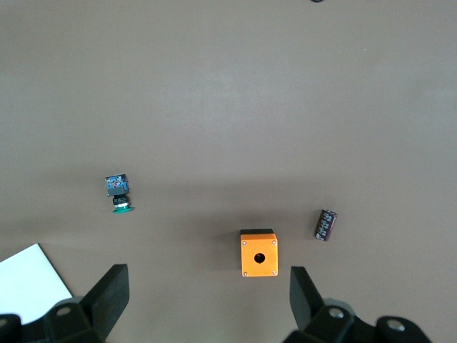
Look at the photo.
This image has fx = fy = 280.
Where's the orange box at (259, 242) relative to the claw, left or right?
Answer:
right
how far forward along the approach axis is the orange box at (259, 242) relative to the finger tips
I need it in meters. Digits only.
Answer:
0.374
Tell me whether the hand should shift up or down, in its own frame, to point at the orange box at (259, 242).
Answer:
down
